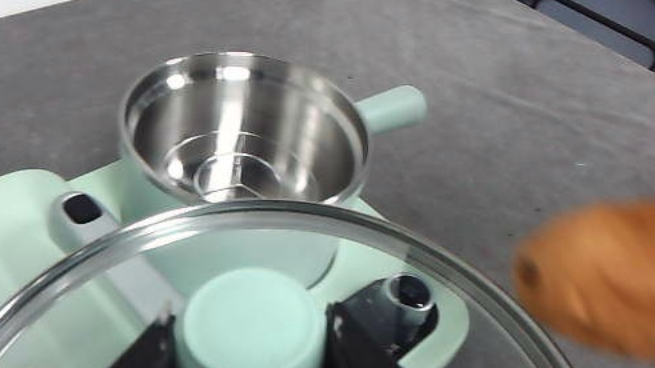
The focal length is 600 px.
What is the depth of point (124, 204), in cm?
38.6
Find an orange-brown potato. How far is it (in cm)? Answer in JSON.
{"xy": [592, 270], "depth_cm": 23.3}
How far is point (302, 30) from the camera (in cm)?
74.6
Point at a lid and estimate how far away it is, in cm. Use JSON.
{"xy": [479, 356], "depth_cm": 44.2}
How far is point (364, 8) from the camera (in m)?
0.807
